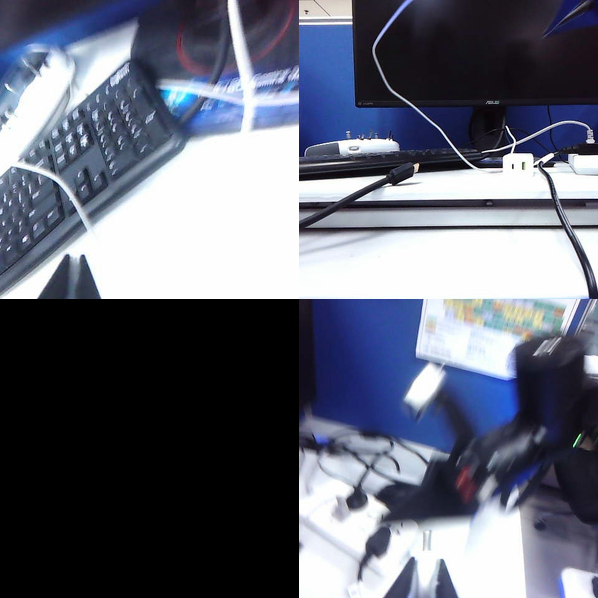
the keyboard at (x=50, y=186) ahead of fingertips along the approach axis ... 10 in
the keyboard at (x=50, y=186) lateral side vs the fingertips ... left
